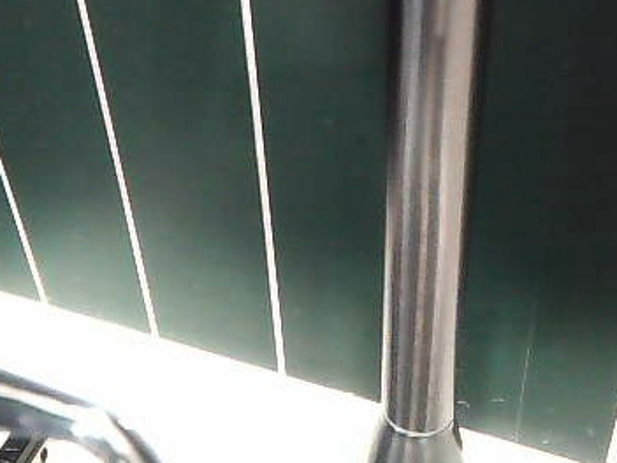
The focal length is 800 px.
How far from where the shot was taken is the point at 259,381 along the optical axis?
1.329 feet

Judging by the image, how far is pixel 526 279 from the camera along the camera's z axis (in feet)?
1.014

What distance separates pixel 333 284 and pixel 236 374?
0.090m

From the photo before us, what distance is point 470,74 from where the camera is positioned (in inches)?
7.35

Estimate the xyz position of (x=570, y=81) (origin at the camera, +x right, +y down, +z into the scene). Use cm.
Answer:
(8.3, -4.7, 26.3)

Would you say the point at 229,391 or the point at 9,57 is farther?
the point at 229,391

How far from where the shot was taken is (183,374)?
1.385 feet

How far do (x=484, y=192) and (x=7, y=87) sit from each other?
0.739 ft

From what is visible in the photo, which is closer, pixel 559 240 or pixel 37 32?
pixel 559 240

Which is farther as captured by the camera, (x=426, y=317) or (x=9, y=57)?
(x=9, y=57)

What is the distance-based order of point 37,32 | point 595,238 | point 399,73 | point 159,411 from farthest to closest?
point 159,411 → point 37,32 → point 595,238 → point 399,73

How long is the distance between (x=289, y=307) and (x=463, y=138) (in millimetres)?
192

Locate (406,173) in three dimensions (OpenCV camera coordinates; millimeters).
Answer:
(25, -14, 203)

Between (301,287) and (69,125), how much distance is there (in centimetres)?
13.1

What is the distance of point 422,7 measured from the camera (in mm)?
178

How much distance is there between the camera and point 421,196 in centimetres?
20.5

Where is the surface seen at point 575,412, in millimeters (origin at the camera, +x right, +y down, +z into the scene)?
(110, 75, 334)

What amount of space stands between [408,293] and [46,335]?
0.300 meters

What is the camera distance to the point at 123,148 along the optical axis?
363mm

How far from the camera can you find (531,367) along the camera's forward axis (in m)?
0.331

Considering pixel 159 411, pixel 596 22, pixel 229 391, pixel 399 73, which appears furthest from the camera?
pixel 159 411

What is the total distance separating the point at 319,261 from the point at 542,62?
0.129m

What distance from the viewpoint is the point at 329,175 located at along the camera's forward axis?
1.054ft
